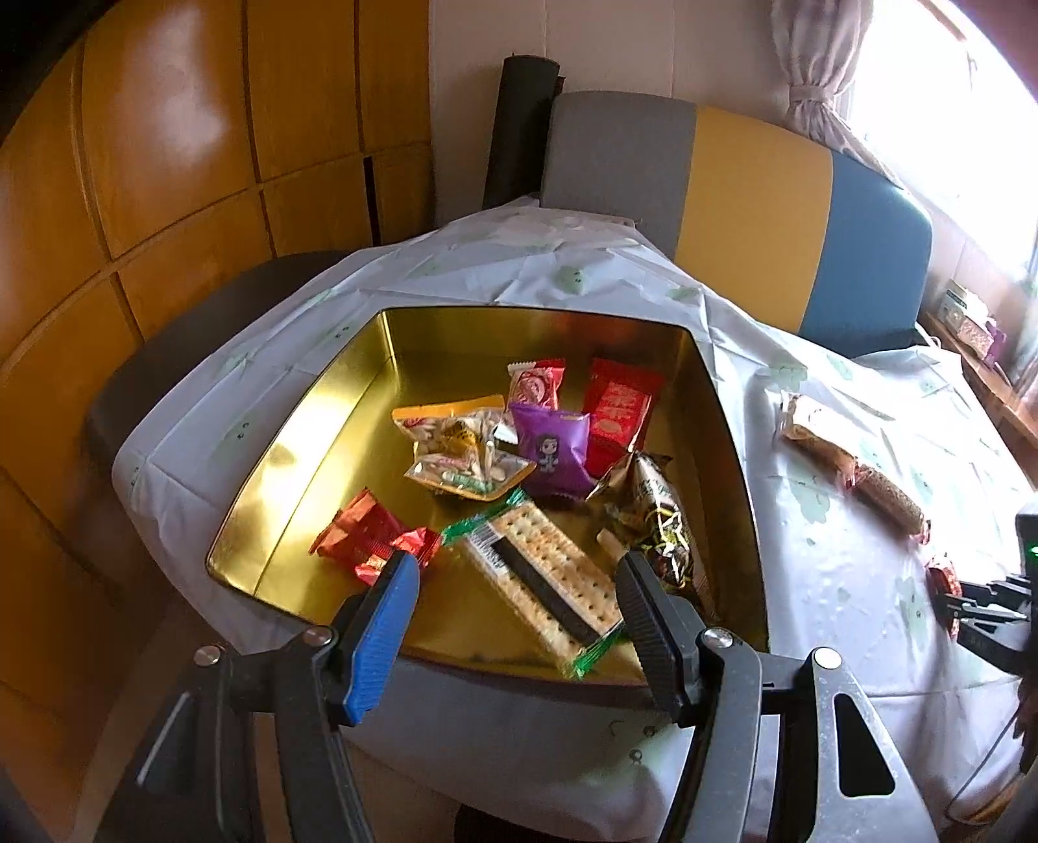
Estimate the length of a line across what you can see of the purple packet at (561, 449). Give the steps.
Actual size: about 4.1 cm
Opposite edges: (519, 453), (586, 448)
Apparent size = sqrt((586 - 519)^2 + (453 - 448)^2) = 67 px
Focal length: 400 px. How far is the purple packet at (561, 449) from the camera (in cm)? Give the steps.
Depth = focal length * actual size / apparent size = 400 * 4.1 / 67 = 24.5 cm
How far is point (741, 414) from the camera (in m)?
0.310
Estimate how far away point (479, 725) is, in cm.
15.9
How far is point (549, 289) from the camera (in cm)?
45.1
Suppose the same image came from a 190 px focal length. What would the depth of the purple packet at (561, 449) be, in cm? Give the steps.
Depth = focal length * actual size / apparent size = 190 * 4.1 / 67 = 11.6 cm
